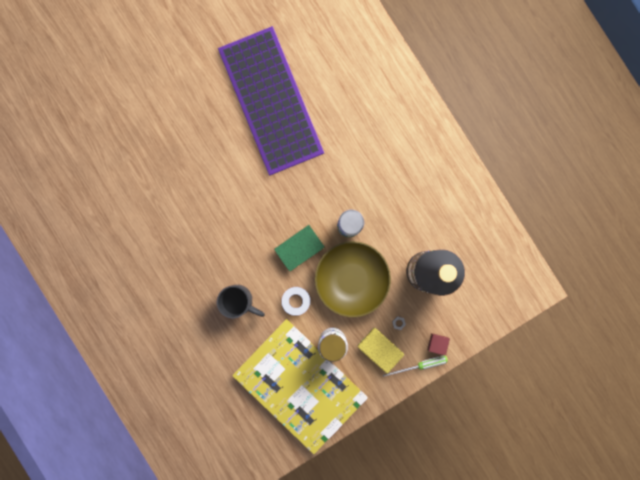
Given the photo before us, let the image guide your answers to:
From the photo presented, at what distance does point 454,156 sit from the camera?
5.779 feet

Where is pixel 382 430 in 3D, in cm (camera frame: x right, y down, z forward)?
(20.7, 63.1, 267.3)

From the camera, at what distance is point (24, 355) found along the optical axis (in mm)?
1475

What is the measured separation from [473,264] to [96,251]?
82.2 centimetres

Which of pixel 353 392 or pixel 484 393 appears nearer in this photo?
pixel 353 392

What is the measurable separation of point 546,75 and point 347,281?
1344 millimetres

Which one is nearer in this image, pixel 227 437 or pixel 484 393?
pixel 227 437

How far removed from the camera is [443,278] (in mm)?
1444

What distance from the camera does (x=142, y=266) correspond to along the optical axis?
1758 mm

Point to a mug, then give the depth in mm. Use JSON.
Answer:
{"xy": [236, 302], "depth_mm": 1751}

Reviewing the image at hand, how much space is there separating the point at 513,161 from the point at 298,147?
117.7cm

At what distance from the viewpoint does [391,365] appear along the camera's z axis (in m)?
1.720

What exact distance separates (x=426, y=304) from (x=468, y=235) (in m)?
0.176

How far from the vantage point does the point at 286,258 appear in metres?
1.727

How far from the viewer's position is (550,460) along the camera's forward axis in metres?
2.668

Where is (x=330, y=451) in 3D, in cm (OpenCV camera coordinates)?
(3.5, 70.1, 267.2)

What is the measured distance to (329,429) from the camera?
1723mm
